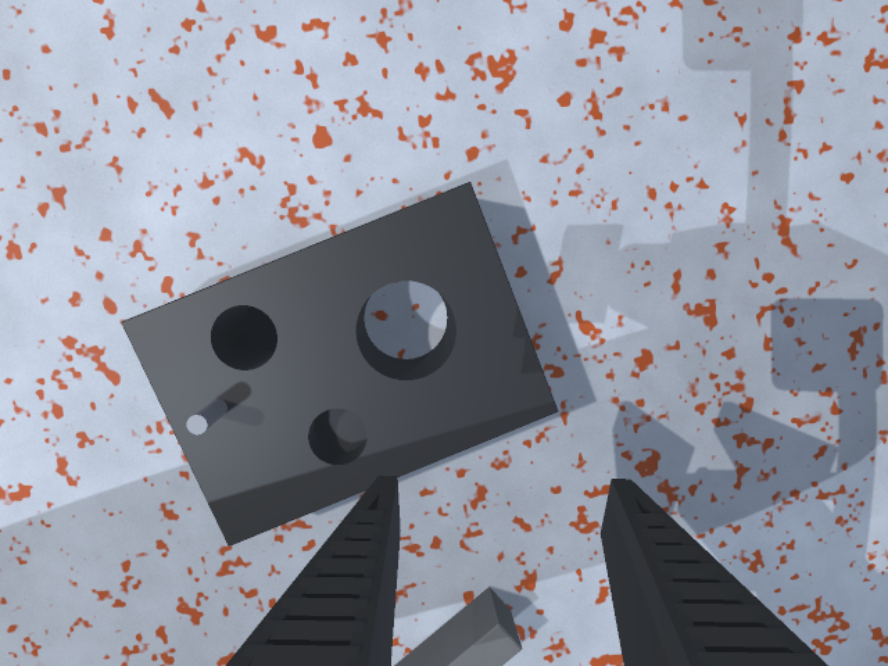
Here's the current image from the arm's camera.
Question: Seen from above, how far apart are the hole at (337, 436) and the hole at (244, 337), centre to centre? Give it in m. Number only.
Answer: 0.05

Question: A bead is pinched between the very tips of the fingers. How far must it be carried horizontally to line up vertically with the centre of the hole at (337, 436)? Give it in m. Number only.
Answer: 0.05

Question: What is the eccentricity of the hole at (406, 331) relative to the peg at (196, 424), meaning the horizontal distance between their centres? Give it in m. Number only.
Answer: 0.08

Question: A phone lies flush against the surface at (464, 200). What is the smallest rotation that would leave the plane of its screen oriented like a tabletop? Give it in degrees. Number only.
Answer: 0

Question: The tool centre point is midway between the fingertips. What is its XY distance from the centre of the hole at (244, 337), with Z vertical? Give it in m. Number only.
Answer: 0.08

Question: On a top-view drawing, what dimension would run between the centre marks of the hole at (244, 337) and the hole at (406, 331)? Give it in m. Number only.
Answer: 0.06

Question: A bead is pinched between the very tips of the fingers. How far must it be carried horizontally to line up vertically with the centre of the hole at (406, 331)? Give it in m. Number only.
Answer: 0.03

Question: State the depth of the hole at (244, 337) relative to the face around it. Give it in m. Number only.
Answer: 0.05

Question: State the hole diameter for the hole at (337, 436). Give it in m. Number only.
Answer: 0.02

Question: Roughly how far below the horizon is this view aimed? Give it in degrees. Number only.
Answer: 82

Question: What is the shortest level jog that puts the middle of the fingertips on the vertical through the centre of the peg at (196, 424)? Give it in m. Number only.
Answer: 0.09

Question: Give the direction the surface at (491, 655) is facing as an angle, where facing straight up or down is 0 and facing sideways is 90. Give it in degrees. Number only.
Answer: 0

